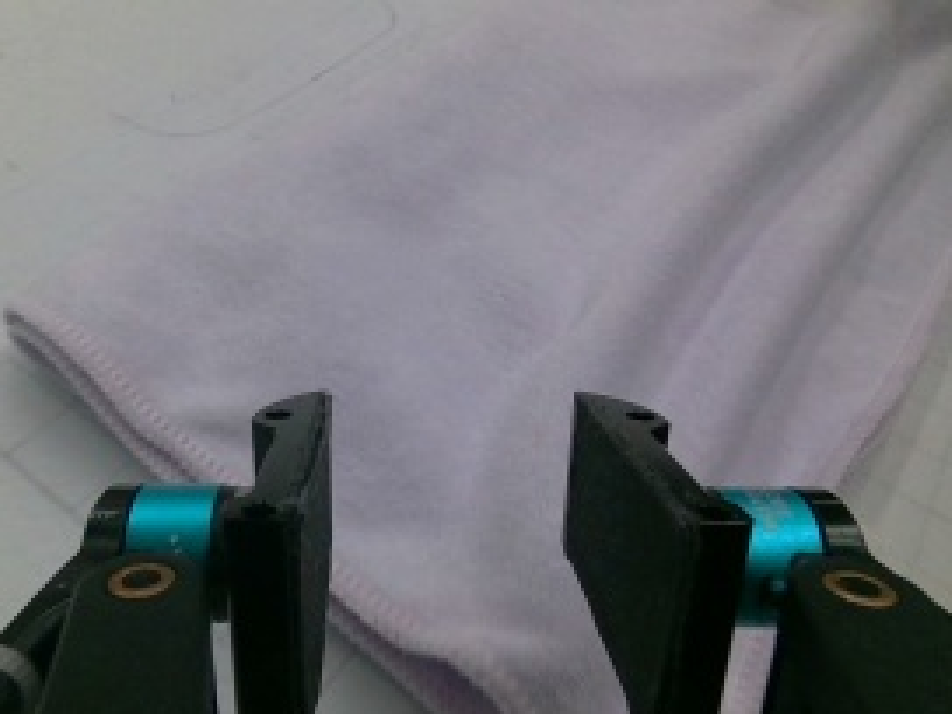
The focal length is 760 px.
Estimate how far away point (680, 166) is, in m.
0.265
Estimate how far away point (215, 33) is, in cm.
31.6
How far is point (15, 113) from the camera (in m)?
0.266
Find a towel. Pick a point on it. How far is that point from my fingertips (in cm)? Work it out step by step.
Where the fingertips would meet: at (447, 463), depth ≈ 11.2 cm
Towel: at (642, 201), depth ≈ 25.4 cm
Ahead = object depth - fingertip depth = 25.4 - 11.2 = 14.2 cm
Right of the fingertips ≈ 7.9 cm
Down from the fingertips ≈ -8.0 cm
Straight-line distance = √(ahead² + right² + down²) = √(14.2² + 7.9² + (-8.0)²) = 18.1 cm
